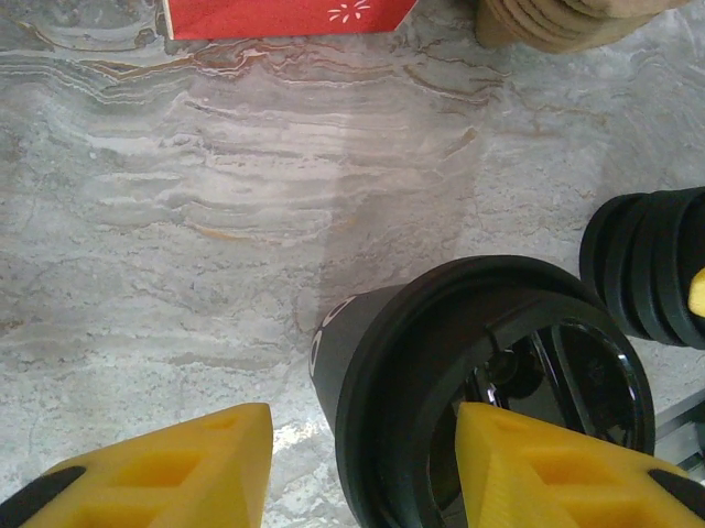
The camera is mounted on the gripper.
The scene depth at the surface at column 133, row 441 is 0.072 m.
The distance from the camera to the surface at column 615, row 251 exceeds that to the surface at column 229, row 389 by 0.044 m.
The distance from the camera to the surface at column 313, row 24 is 0.197 m.
Of the surface at column 427, row 432 and the surface at column 106, row 381, the one farther from the camera is the surface at column 106, row 381.
The scene depth at the surface at column 91, row 373 is 0.178 m.
The actual distance between the surface at column 313, row 24 and the surface at column 427, row 432 is close to 0.184 m.
